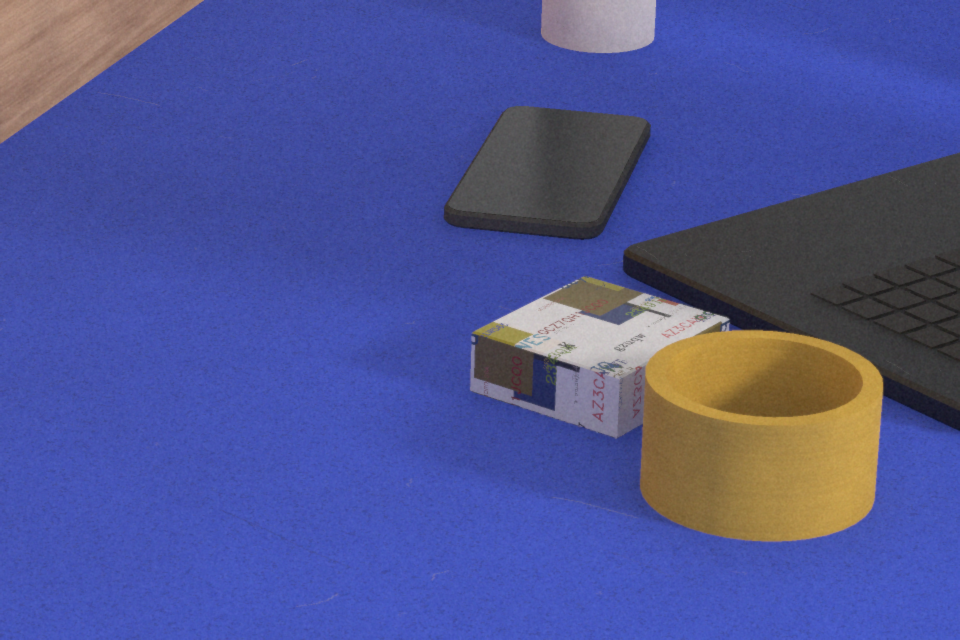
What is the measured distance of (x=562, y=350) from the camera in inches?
58.16

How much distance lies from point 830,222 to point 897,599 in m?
0.351

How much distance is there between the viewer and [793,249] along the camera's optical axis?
1628mm

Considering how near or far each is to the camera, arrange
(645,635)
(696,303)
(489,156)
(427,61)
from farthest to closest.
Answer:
1. (427,61)
2. (489,156)
3. (696,303)
4. (645,635)

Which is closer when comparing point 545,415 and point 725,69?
point 545,415

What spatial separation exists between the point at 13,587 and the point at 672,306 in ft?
1.087

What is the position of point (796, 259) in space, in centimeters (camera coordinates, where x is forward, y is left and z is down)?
(161.7, -14.0, -2.7)

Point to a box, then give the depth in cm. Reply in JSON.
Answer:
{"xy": [582, 353], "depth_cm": 147.5}

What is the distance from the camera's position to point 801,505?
1.379m

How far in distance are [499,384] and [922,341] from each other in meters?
0.182

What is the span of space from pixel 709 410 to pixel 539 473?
0.089 metres

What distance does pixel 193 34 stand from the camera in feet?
6.306

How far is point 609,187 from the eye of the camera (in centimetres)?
170.5

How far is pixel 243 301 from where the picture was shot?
1587 mm

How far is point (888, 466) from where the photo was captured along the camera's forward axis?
1.448m

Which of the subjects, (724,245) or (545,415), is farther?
(724,245)

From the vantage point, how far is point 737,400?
145.1 cm

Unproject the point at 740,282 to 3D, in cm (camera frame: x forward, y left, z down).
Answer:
(159.1, -11.3, -1.6)
